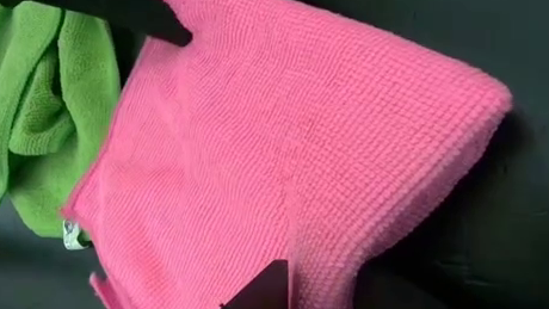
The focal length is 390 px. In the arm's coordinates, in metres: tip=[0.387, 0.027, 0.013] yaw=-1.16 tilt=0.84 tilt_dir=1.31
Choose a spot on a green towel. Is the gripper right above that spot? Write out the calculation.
Green towel: pixel (45, 67)
Where the gripper would land: (319, 274)
Gap right in the image ≈ -0.202 m
Gap up in the image ≈ 0.124 m
Image right, in the arm's axes = (cos(yaw), sin(yaw)) = (cos(-1.16), sin(-1.16)) = (0.399, -0.917)
Image up, in the arm's axes = (-sin(yaw), cos(yaw)) = (0.917, 0.399)
Move = gap right × image right + gap up × image up = -0.202 × (0.399, -0.917) + 0.124 × (0.917, 0.399) = (0.033, 0.235) m
New position = tip + move = (0.387, 0.027) + (0.033, 0.235) = (0.420, 0.262) m
Length of the move = √(0.033² + 0.235²) = 0.237 m
Lined up (within 0.02 m)? 0.237 ≥ 0.02, so no
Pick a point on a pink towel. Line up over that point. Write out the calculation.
Pink towel: pixel (302, 128)
Where the gripper would land: (319, 274)
Gap right in the image ≈ -0.005 m
Gap up in the image ≈ 0.044 m
Image right, in the arm's axes = (cos(yaw), sin(yaw)) = (cos(-1.16), sin(-1.16)) = (0.399, -0.917)
Image up, in the arm's axes = (-sin(yaw), cos(yaw)) = (0.917, 0.399)
Move = gap right × image right + gap up × image up = -0.005 × (0.399, -0.917) + 0.044 × (0.917, 0.399) = (0.038, 0.022) m
New position = tip + move = (0.387, 0.027) + (0.038, 0.022) = (0.425, 0.049) m
Length of the move = √(0.038² + 0.022²) = 0.044 m
Lined up before moving (within 0.02 m)? 0.044 ≥ 0.02, so no
